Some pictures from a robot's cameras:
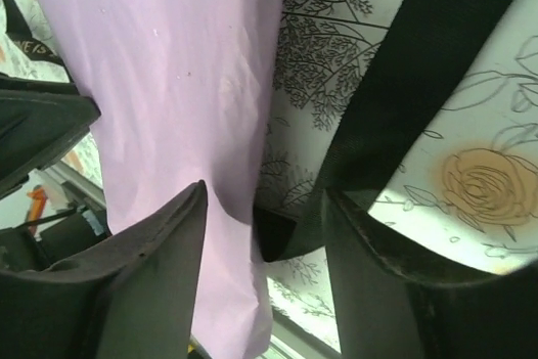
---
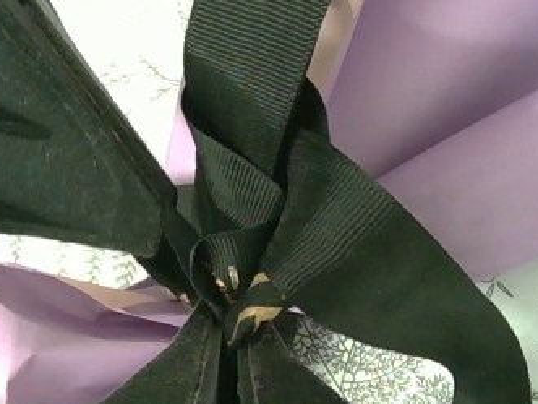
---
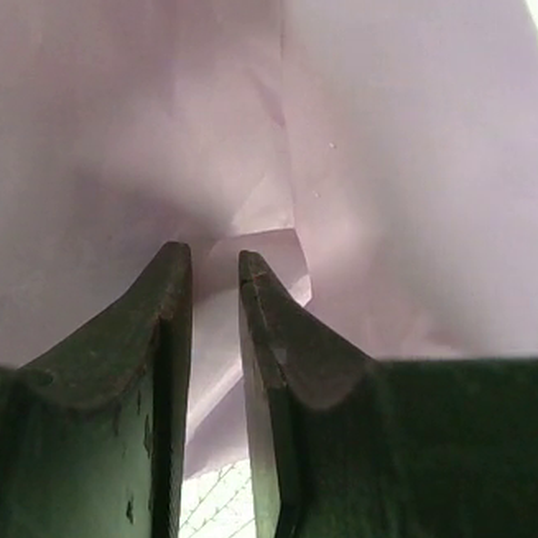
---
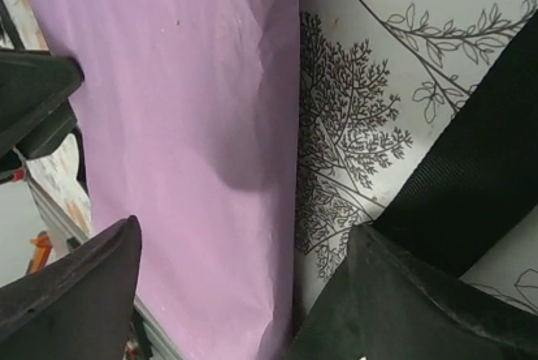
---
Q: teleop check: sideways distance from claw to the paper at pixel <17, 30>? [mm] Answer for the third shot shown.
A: left by 41 mm
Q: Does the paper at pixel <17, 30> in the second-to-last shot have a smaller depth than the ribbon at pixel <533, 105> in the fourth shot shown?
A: no
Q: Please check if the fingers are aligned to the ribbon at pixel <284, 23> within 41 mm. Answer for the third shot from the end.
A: no
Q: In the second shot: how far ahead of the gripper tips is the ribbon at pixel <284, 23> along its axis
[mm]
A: ~19 mm
